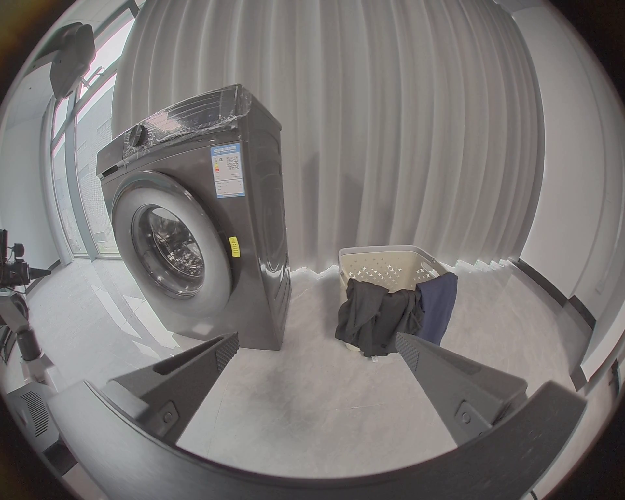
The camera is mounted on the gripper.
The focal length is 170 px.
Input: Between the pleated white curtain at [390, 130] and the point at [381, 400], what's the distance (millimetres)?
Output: Just about 1175 millimetres.
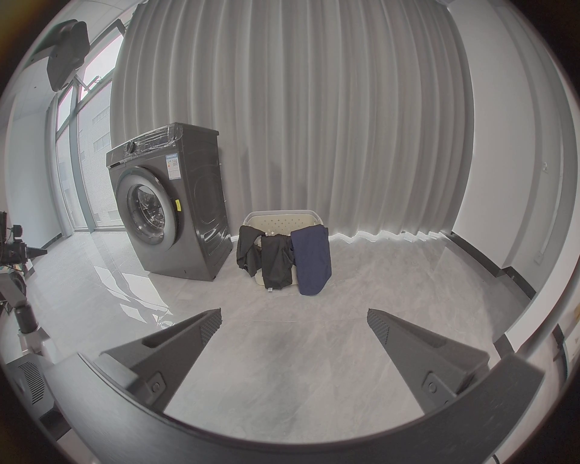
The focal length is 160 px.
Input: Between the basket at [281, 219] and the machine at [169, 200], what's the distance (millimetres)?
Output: Just about 595 millimetres.
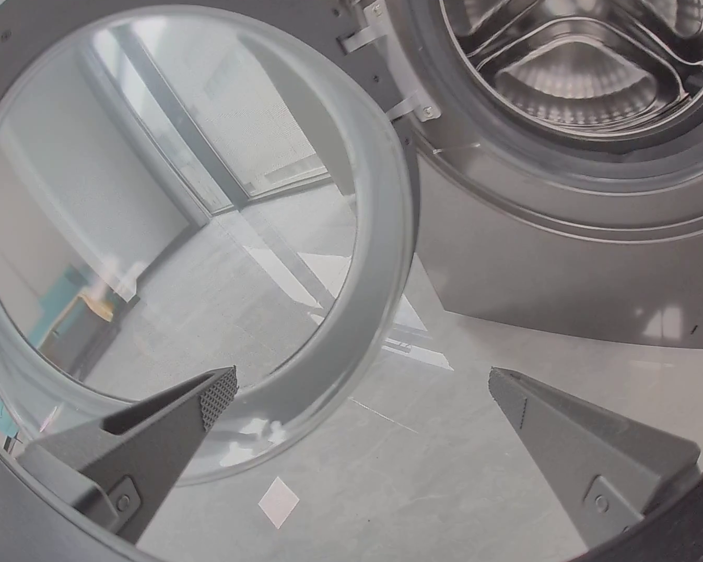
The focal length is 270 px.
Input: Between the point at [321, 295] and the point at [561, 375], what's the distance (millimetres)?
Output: Just about 681 millimetres.
